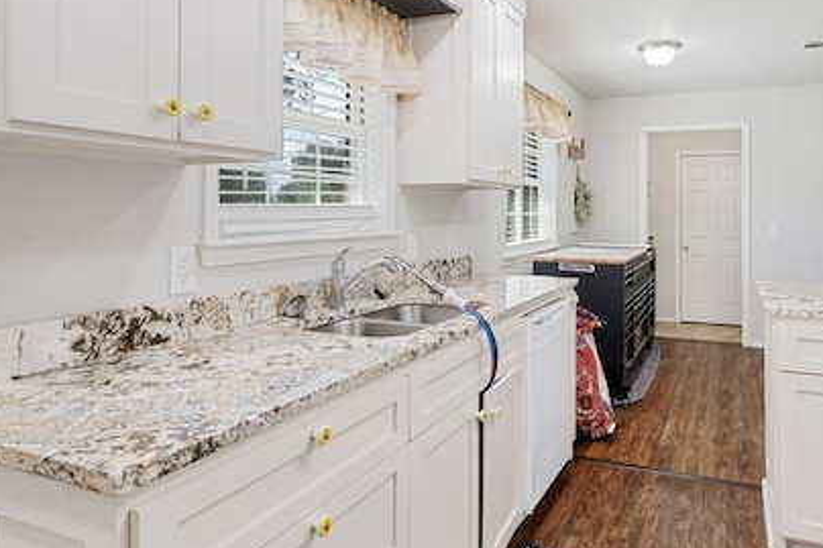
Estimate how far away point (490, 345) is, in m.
1.86
